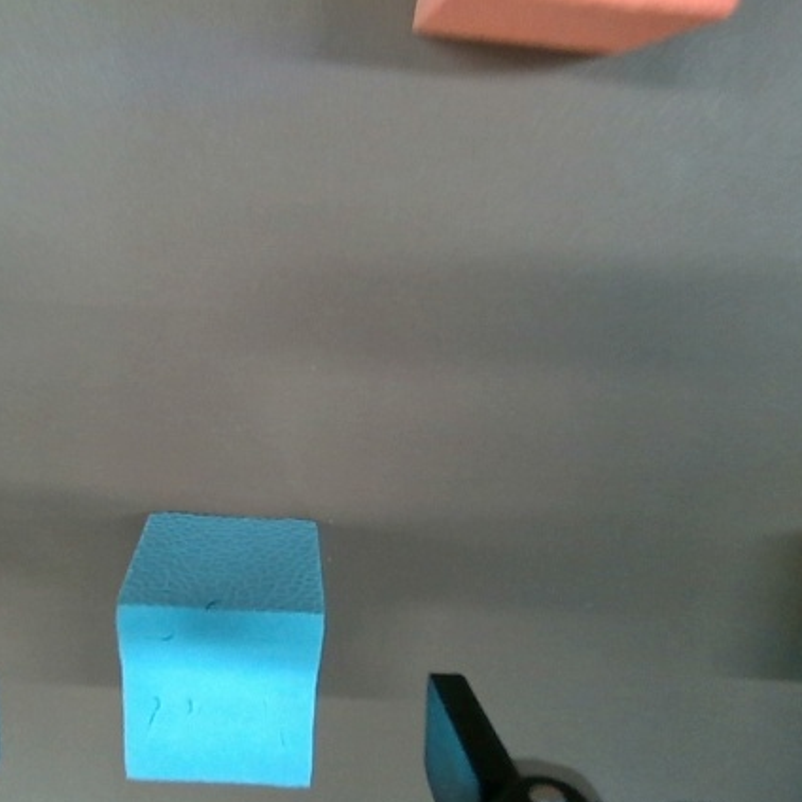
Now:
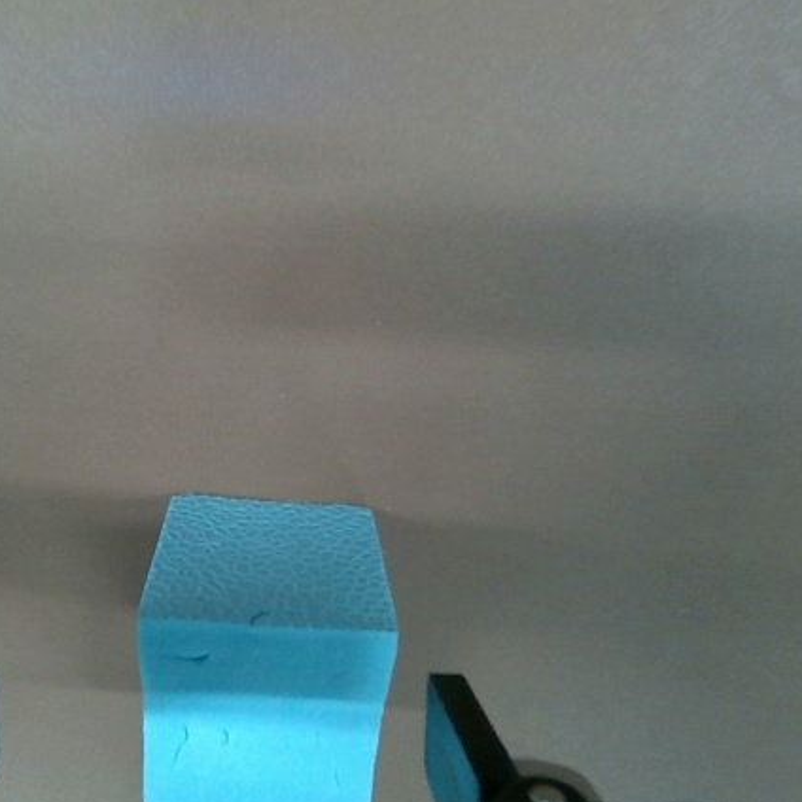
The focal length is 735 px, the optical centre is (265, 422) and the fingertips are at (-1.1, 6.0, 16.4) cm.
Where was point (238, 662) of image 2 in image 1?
[197, 641]
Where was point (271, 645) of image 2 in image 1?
[224, 626]
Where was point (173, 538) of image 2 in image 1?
[148, 546]
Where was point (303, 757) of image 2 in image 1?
[255, 722]
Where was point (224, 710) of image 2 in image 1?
[188, 682]
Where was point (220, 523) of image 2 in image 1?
[188, 534]
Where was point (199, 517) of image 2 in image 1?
[171, 530]
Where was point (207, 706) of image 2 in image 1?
[174, 679]
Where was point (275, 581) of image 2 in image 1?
[229, 578]
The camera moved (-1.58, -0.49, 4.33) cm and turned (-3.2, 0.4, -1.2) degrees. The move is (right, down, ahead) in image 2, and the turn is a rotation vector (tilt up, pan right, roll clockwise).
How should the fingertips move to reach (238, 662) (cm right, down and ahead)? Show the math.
In image 1: (197, 641)
Lens distortion: small
Corrected for the turn = (197, 641) rotated by (3.2, -0.4, 1.2) degrees = (189, 596)
Parallax in y = 596 - 662 = -66 px
Pixels from centre = 596 - 422 = 174 px
Depth = (focal length · move down - pixels from centre · move ahead) / parallax = (735 · (-0.49) - 174 · 4.33) / (-66) = (-360.15 - 753.42) / (-66) = -1113.57 / (-66) = 16.9 cm
Right of the camera = (x - centre x) · depth / focal length = (238 - 265) · 16.9 / 735 = -0.6 cm
Down from the camera = (y - centre y) · depth / focal length = (662 - 422) · 16.9 / 735 = 5.5 cm
Offset = (right, down, depth) - fingertips = (-0.6, 5.5, 16.9) - (-1.1, 6.0, 16.4) = (0.5, -0.5, 0.5) cm
Would closing now pinch that exact spot? yes
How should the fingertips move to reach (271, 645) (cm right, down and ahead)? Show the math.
In image 1: (224, 626)
Lens distortion: small
Corrected for the turn = (224, 626) rotated by (3.2, -0.4, 1.2) degrees = (216, 582)
Parallax in y = 582 - 645 = -63 px
Pixels from centre = 582 - 422 = 160 px
Depth = (focal length · move down - pixels from centre · move ahead) / parallax = (735 · (-0.49) - 160 · 4.33) / (-63) = (-360.15 - 692.8) / (-63) = -1052.95 / (-63) = 16.7 cm
Right of the camera = (x - centre x) · depth / focal length = (271 - 265) · 16.7 / 735 = 0.1 cm
Down from the camera = (y - centre y) · depth / focal length = (645 - 422) · 16.7 / 735 = 5.1 cm
Offset = (right, down, depth) - fingertips = (0.1, 5.1, 16.7) - (-1.1, 6.0, 16.4) = (1.2, -0.9, 0.3) cm
Would closing now pinch that exact spot? yes
